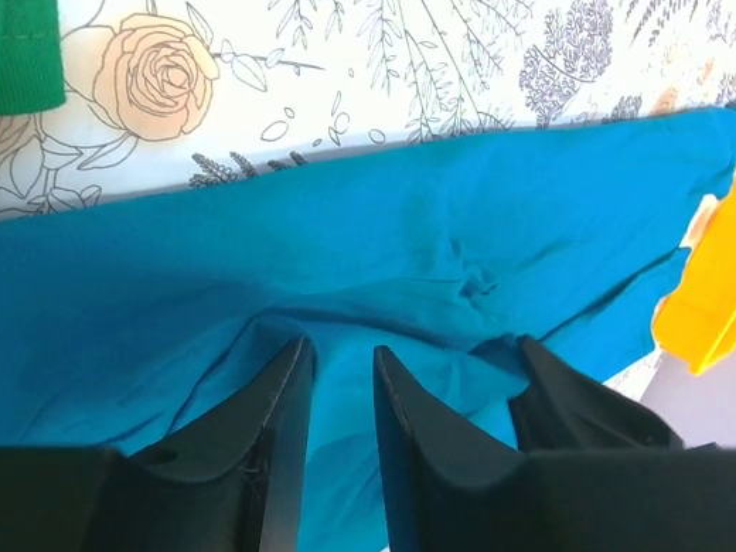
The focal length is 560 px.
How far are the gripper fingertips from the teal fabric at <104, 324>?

It's 59 mm.

